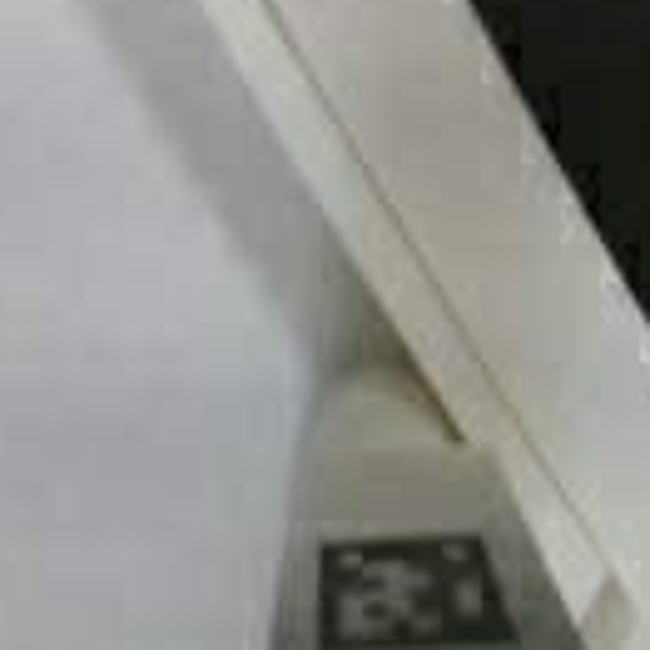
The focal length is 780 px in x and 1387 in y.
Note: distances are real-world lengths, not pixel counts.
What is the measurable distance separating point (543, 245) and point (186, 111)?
0.204 feet

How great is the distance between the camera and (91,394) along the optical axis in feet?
0.467

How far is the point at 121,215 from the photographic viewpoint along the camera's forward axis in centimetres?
13.9

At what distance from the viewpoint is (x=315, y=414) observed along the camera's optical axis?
0.460 feet

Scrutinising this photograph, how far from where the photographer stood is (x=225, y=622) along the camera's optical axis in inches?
5.78

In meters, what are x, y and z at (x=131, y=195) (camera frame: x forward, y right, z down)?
(0.139, -0.034, -0.013)

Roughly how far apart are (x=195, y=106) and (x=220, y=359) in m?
0.025

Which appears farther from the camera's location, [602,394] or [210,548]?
[210,548]

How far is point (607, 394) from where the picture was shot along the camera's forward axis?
0.121 metres

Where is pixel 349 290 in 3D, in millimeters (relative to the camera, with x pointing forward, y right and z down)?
(141, 4, -4)

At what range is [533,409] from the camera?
0.121 meters

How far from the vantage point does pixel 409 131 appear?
0.377ft

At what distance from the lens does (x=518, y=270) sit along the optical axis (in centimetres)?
11.8

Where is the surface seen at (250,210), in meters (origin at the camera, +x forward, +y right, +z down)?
(0.140, -0.013, -0.011)

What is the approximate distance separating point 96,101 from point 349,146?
49 millimetres

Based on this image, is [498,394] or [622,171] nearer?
[498,394]

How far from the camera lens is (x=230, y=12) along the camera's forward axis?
4.41 inches

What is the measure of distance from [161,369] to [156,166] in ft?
0.067

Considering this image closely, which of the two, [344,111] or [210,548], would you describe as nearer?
[344,111]

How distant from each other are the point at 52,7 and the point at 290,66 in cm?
4.8

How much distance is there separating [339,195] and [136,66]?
4.3 cm
